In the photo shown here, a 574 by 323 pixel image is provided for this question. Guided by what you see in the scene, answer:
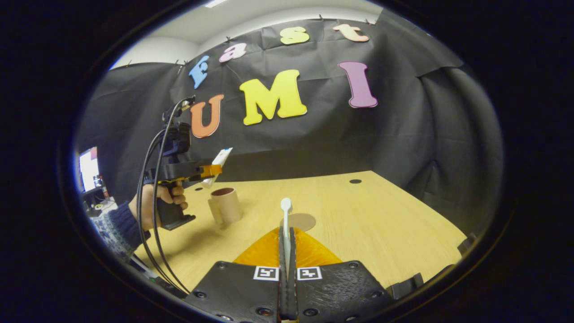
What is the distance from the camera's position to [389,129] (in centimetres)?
56.6

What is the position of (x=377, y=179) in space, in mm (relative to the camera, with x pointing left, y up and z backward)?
(-375, -68, -520)

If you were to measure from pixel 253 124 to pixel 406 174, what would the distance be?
89.6 cm

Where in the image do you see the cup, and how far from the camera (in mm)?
[225,205], 336 mm

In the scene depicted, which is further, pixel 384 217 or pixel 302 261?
pixel 384 217

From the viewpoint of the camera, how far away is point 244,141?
781 mm

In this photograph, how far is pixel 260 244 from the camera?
104 mm

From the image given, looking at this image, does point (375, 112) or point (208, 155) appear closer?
point (375, 112)

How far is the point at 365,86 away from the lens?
1.764 feet

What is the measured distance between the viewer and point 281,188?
2.029 feet

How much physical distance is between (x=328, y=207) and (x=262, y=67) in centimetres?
93.1

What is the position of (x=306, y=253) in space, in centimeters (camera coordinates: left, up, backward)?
(-1.3, -7.5, -8.9)

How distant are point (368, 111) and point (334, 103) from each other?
0.175 metres

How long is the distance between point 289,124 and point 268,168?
0.287 m

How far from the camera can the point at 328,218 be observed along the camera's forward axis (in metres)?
0.322

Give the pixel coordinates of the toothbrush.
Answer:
[285,215]

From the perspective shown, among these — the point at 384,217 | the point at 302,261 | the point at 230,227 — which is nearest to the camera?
the point at 302,261

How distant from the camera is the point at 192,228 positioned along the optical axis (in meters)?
0.302

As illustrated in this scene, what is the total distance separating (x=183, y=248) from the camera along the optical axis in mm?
206
